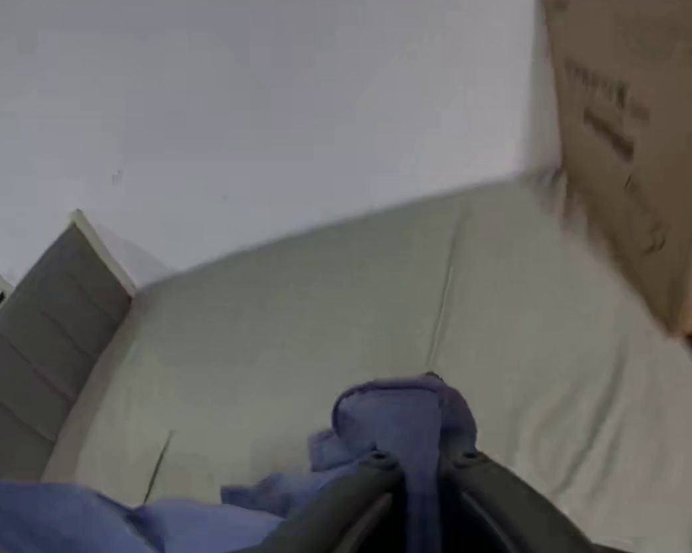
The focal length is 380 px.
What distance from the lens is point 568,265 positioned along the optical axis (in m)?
0.61

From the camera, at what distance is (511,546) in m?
0.05

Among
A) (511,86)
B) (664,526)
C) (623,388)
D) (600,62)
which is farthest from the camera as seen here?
(511,86)

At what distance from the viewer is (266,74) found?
840mm

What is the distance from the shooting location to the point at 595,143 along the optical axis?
59.7cm

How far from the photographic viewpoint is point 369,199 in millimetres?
1022

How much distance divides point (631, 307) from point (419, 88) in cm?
66.8

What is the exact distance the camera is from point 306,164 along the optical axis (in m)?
0.98

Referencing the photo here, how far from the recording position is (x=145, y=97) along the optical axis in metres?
0.90

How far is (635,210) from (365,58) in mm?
665

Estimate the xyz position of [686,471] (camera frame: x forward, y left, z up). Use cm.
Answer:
(28.0, -39.3, -24.1)

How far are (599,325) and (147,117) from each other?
118.5 cm

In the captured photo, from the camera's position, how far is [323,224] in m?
1.09

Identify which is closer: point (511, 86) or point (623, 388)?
point (623, 388)

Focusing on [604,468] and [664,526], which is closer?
[664,526]

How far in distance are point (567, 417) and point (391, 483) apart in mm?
457

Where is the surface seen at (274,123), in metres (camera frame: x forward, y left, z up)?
(0.920, 0.195, 0.389)

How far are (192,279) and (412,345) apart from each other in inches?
32.88

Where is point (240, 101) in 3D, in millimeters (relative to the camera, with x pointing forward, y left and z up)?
(889, 285, 442)

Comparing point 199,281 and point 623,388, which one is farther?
point 199,281

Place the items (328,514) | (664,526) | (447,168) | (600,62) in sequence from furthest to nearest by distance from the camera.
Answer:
(447,168), (600,62), (664,526), (328,514)

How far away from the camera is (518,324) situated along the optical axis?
562 mm

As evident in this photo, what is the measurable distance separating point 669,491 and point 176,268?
55.91 inches
